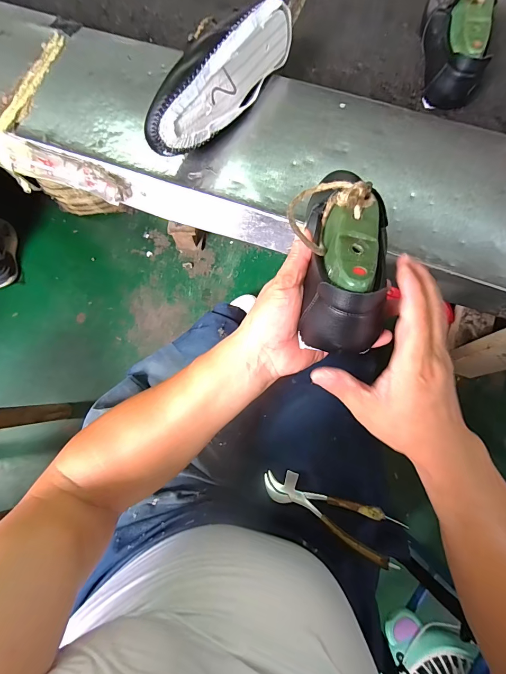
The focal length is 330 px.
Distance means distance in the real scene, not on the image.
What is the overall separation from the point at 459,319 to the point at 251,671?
1021mm

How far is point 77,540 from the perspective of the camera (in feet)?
0.848

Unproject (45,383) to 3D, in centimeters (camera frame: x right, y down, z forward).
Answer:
(-70.5, 15.8, 113.6)

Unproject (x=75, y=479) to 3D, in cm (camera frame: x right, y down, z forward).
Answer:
(-15.3, 12.3, 28.9)

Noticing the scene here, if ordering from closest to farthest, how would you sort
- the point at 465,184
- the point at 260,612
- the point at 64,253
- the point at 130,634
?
the point at 130,634 → the point at 260,612 → the point at 465,184 → the point at 64,253

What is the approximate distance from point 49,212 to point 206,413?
128.5 centimetres

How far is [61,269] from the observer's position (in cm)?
118.3

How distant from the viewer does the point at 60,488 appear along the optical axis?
279 mm

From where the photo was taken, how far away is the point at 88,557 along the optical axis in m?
0.271

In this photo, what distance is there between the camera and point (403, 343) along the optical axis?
0.826 feet

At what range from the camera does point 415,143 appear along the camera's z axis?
443 mm

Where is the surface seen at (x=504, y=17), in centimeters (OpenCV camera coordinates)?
(42.3, -53.8, 56.2)

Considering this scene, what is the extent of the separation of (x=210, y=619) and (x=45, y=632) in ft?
0.432

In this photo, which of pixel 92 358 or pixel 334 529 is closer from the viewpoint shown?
pixel 334 529

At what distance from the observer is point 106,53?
514 mm

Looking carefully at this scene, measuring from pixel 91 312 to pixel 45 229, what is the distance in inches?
14.98

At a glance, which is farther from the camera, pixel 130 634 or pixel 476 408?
pixel 476 408

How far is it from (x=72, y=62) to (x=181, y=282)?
68.7 centimetres

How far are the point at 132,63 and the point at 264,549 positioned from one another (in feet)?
2.287

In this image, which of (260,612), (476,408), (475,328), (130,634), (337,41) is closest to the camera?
(130,634)

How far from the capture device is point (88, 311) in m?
1.160

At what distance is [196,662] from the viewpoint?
0.236m
